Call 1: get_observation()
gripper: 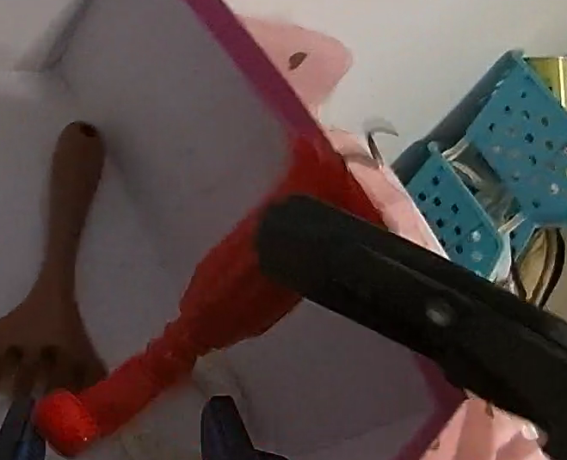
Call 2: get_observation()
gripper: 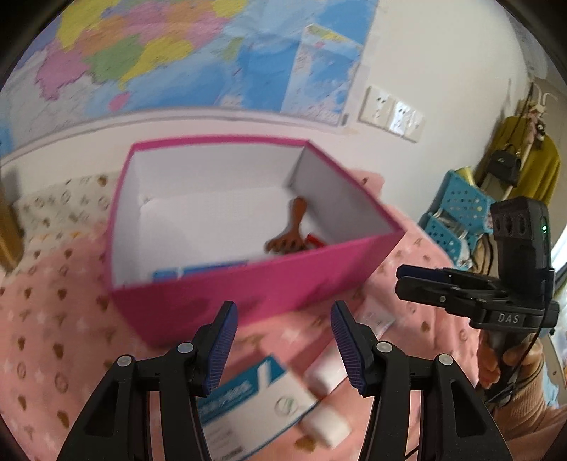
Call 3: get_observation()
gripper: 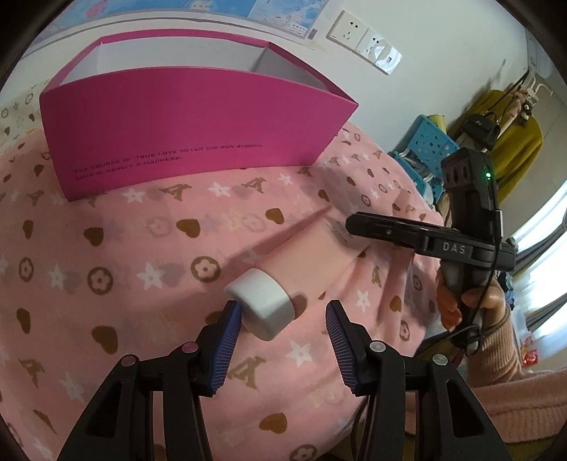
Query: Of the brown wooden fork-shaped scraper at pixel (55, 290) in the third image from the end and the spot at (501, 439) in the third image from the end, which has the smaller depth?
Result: The brown wooden fork-shaped scraper at pixel (55, 290) in the third image from the end is closest.
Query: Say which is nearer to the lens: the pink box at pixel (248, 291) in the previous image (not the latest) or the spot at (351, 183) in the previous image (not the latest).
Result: The nearer one is the pink box at pixel (248, 291) in the previous image (not the latest).
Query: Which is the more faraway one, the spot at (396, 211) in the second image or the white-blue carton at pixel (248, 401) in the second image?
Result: The spot at (396, 211) in the second image lies farther out.
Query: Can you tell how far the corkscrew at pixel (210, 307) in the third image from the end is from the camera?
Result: 0.121 m from the camera.
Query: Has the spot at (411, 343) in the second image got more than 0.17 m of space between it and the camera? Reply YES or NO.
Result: YES
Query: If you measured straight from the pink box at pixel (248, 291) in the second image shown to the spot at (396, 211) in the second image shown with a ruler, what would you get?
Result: Around 0.474 m.
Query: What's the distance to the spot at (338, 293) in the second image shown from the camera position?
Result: I'd say 0.275 m.
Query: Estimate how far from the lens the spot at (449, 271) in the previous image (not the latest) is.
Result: 0.173 m.
